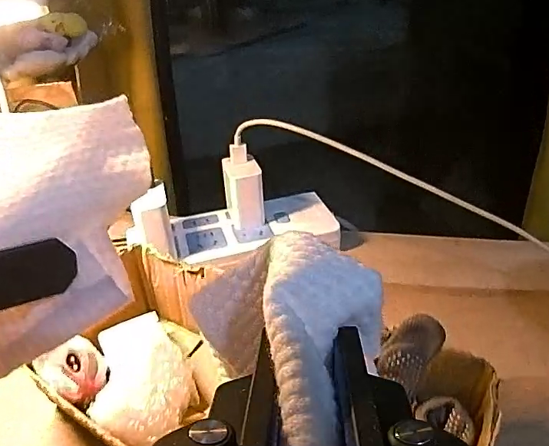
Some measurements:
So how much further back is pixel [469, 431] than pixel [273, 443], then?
by 12.0 cm
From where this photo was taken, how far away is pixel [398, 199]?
About 89.3 cm from the camera.
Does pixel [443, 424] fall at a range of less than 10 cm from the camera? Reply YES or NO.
NO
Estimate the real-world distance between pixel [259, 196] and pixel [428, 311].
That's roughly 17.0 cm.
